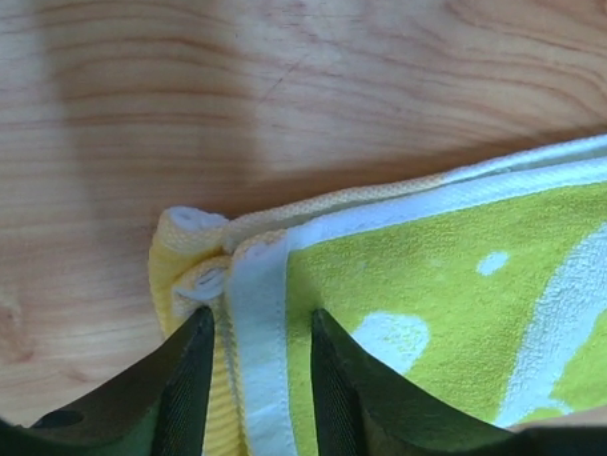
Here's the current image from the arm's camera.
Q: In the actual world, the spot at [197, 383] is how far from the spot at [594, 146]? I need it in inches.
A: 4.8
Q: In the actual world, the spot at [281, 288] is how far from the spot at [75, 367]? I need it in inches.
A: 2.9
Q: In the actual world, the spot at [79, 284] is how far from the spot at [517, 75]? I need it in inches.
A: 4.8
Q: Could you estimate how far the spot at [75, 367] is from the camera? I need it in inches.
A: 6.1
